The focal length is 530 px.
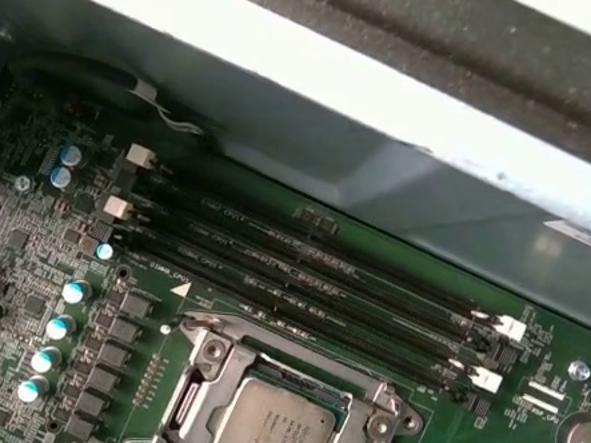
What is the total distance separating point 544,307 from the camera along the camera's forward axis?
0.210 m

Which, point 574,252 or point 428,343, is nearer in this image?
point 574,252

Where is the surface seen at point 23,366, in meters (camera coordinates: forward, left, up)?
(0.196, 0.106, -0.056)

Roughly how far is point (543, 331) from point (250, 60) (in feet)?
0.636

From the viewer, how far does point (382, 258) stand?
206 millimetres

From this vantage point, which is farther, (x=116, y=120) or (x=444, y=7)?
(x=116, y=120)

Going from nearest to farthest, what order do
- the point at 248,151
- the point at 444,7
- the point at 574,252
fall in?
the point at 444,7 < the point at 574,252 < the point at 248,151

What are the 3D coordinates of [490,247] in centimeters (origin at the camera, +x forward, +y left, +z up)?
(15.7, -5.6, -0.8)

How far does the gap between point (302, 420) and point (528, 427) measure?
0.297 feet

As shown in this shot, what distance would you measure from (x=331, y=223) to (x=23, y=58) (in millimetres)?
120

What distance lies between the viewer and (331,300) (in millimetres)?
203

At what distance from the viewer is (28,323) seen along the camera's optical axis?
0.197 metres

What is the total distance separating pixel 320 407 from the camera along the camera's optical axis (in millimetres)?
195

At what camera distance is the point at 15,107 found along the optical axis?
0.200 m

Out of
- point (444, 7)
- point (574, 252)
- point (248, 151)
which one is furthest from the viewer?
point (248, 151)

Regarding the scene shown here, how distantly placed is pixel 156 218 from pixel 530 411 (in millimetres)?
164

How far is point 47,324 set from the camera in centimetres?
18.9

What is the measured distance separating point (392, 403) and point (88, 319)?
0.122 metres

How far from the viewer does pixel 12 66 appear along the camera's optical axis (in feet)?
0.531

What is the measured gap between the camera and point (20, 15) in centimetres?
13.5

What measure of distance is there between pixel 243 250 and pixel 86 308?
0.066m

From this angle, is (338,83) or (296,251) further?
(296,251)

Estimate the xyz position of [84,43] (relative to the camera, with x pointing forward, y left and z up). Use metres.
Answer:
(0.139, 0.056, 0.048)
